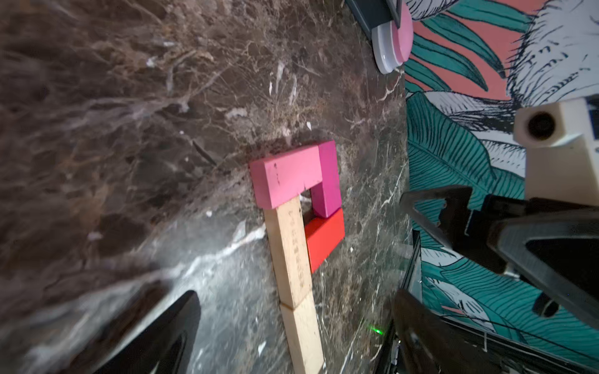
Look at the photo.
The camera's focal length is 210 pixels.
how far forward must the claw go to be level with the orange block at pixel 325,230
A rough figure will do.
About 8 centimetres along the axis.
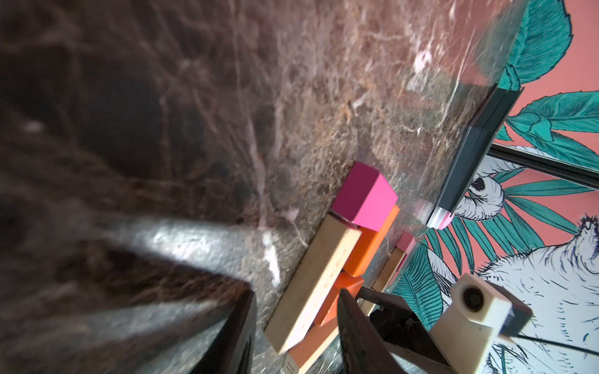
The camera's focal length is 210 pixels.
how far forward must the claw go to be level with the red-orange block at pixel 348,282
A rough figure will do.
About 5 centimetres along the axis.
